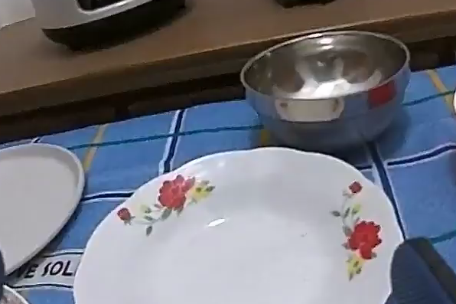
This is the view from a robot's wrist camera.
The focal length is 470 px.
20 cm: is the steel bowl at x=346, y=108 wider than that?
No.
